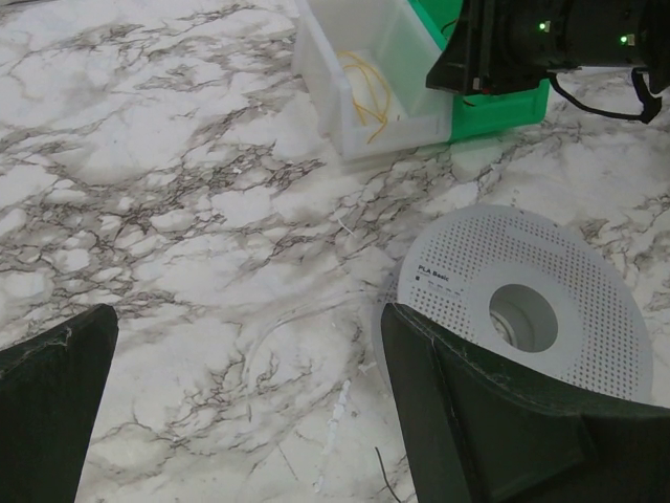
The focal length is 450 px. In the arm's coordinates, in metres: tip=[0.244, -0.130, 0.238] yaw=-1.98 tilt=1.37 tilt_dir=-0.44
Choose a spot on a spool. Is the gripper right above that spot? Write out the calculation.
Spool: at (527, 304)
Spot straight below the gripper: (230, 421)
Error right in the picture ≈ 0.237 m
Error up in the picture ≈ 0.083 m
Picture right, in the arm's axes = (cos(yaw), sin(yaw)) = (cos(-1.98), sin(-1.98)) = (-0.398, -0.917)
Picture up, in the arm's axes = (-sin(yaw), cos(yaw)) = (0.917, -0.398)
Move = error right × picture right + error up × picture up = 0.237 × (-0.398, -0.917) + 0.083 × (0.917, -0.398) = (-0.018, -0.250) m
Target = tip + move = (0.244, -0.130) + (-0.018, -0.250) = (0.226, -0.380) m
Length of the move = √((-0.018)² + (-0.250)²) = 0.251 m
Lined up (within 0.02 m)? 0.251 ≥ 0.02, so no
